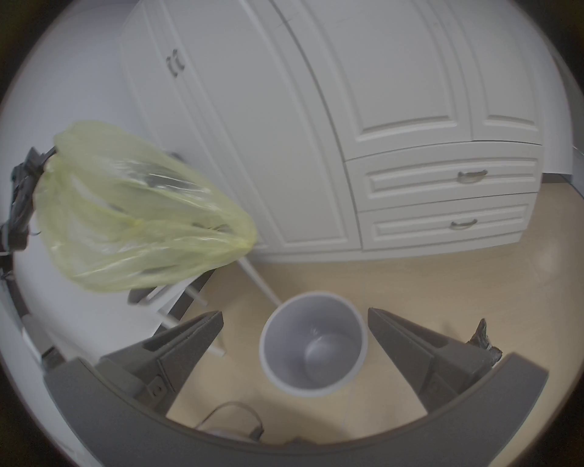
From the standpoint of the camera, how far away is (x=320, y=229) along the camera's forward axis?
62.3cm

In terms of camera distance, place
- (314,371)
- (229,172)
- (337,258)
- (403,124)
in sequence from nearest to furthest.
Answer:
(403,124) → (314,371) → (229,172) → (337,258)

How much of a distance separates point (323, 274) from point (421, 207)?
18.92 inches

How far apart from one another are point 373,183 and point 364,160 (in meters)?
0.077

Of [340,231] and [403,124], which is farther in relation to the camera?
[340,231]

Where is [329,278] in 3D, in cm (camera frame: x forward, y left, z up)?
(67.4, -16.8, -19.3)

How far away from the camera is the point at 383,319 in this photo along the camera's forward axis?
0.243ft

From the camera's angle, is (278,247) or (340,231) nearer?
(340,231)

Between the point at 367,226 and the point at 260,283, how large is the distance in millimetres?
442

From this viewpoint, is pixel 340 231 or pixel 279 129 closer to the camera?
pixel 279 129

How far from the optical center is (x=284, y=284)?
2.447 feet

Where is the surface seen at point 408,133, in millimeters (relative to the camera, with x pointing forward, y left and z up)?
(309, -307, 264)

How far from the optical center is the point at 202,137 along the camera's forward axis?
49.5 cm

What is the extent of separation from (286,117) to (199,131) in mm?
358

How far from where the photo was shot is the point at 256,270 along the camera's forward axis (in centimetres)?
91.0

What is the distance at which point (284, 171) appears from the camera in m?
0.506

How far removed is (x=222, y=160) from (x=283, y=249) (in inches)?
19.03

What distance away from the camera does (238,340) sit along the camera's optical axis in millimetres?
573

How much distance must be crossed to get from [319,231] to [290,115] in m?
0.427

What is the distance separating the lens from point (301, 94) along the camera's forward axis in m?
0.333

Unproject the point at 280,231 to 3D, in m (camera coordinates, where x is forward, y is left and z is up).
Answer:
(0.705, 0.048, 0.011)

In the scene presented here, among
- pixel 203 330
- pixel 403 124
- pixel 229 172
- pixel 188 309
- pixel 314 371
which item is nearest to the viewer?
pixel 203 330

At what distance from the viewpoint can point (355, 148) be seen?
1.272ft
